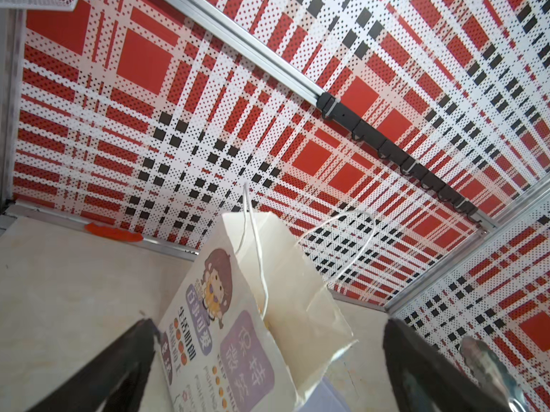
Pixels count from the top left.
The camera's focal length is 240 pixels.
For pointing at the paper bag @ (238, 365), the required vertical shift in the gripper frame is down.
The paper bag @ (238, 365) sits 20.8 cm from the gripper's fingertips.
